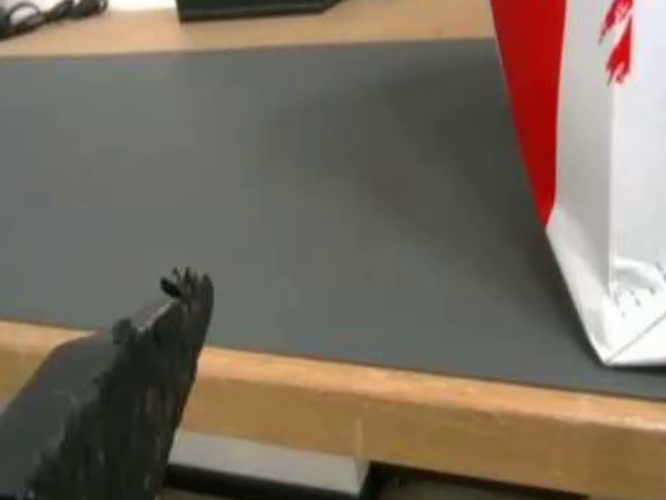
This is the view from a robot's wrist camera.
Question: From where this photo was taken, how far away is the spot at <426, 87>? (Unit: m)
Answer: That's 0.459m.

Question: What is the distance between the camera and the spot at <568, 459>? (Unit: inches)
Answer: Close to 8.0in.

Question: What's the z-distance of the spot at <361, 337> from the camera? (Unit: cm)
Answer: It's 23.9cm away.

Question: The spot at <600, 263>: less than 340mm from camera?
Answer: yes

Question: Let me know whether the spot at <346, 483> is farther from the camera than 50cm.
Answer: yes

